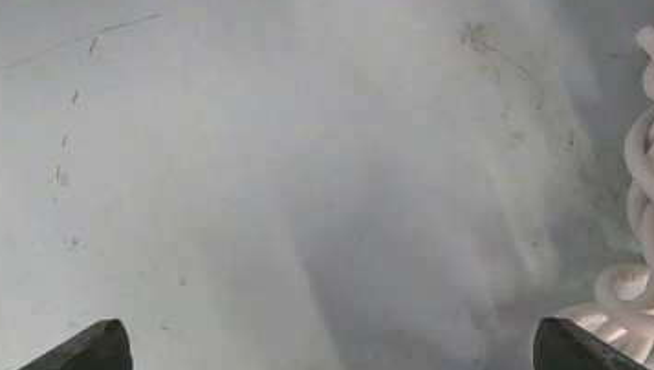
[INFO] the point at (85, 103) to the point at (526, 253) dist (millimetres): 166
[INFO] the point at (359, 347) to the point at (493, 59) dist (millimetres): 117
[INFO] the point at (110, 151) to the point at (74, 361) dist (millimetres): 167
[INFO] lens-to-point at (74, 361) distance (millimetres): 118
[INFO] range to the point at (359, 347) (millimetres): 275
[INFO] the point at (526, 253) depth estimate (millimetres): 285
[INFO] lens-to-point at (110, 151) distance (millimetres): 277
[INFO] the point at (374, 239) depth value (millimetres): 281
